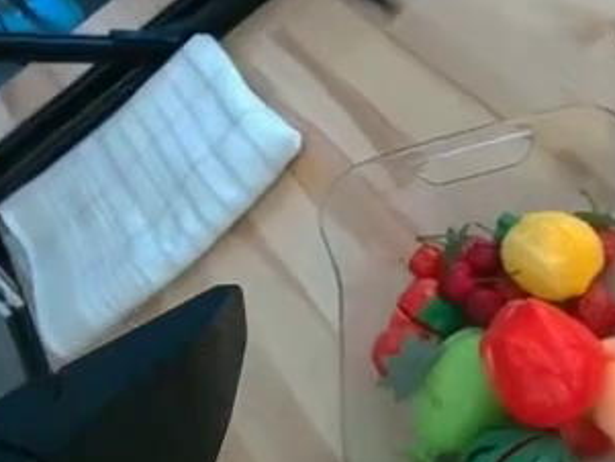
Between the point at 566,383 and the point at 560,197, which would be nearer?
the point at 566,383

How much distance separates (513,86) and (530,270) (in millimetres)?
190

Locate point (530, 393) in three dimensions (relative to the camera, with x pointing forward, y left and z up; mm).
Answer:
(300, -103, -76)

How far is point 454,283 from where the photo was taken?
375 mm

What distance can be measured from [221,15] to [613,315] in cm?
47.0

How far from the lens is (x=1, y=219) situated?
0.636 metres

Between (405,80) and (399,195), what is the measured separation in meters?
0.109

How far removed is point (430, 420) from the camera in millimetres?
346

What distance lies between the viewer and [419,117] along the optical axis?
19.81 inches

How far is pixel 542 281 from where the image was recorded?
33.8 centimetres

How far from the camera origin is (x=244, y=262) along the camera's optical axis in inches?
20.24

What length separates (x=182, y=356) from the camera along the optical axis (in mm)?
87

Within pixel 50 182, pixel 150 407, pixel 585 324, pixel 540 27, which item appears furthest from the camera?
pixel 50 182

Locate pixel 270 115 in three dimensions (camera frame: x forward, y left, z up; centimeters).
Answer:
(53.4, 2.7, 9.1)

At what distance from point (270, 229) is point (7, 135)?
343 mm

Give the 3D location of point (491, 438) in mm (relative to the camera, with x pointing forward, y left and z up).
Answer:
(319, -90, -101)

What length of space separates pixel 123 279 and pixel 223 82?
174mm

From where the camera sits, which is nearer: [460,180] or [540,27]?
[460,180]

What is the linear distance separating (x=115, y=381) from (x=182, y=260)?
0.455 m

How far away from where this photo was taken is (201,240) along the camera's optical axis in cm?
52.4

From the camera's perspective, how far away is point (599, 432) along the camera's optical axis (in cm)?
31.7

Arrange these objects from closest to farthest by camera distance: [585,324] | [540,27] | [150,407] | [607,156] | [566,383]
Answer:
[150,407]
[566,383]
[585,324]
[607,156]
[540,27]

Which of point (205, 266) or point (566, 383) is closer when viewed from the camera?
point (566, 383)
